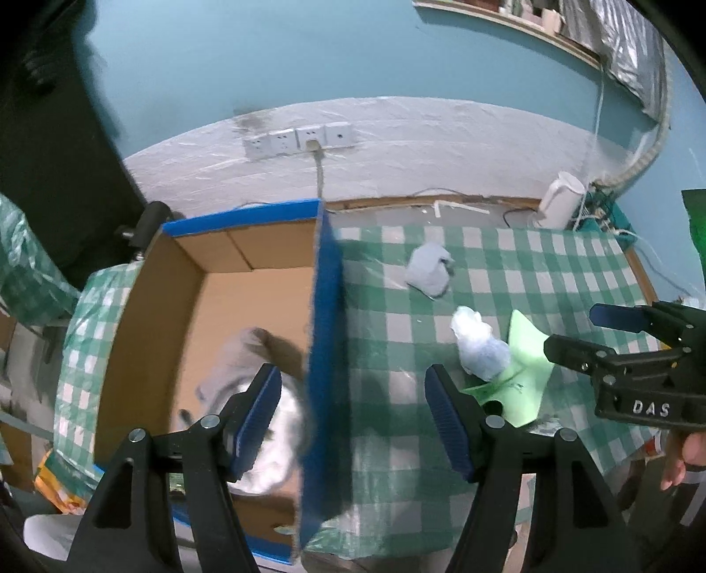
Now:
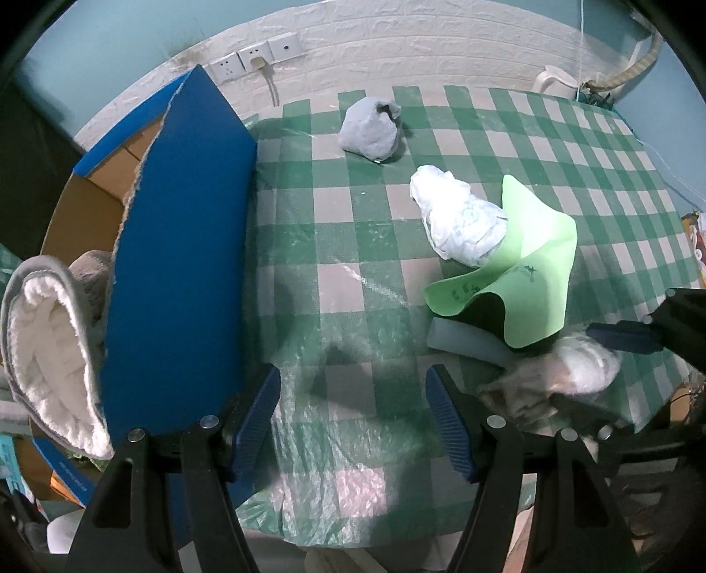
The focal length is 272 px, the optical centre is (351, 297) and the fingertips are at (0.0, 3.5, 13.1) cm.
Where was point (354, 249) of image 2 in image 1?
[412, 362]
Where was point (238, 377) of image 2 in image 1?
[330, 440]
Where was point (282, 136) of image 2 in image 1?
[361, 260]
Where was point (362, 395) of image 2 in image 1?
[411, 455]
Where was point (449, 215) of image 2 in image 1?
[476, 349]
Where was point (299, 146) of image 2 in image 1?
[374, 272]
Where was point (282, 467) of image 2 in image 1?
[355, 501]
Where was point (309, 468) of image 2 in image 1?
[374, 501]
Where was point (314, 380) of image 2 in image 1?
[383, 445]
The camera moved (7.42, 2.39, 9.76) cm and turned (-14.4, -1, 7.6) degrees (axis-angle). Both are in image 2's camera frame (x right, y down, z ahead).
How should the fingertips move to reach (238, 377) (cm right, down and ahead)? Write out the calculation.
Same point in image 1: (330, 440)
Lens distortion: too large to triangulate
Depth: about 16.6 cm
Right of the camera: about -7.6 cm
Down from the camera: about 5.4 cm
Offset = (right, down, depth) - fingertips = (-7.6, 5.4, 16.6) - (0.0, 3.5, 13.1) = (-7.6, 1.9, 3.5) cm
Between the fingers? no
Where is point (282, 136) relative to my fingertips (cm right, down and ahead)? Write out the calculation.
Same point in image 1: (361, 260)
Lens distortion: too large to triangulate
Depth: about 22.5 cm
Right of the camera: about -6.7 cm
Down from the camera: about -15.7 cm
Offset = (right, down, depth) - fingertips = (-6.7, -15.7, 22.5) - (0.0, 3.5, 13.1) = (-6.7, -19.2, 9.4) cm
Between the fingers? no
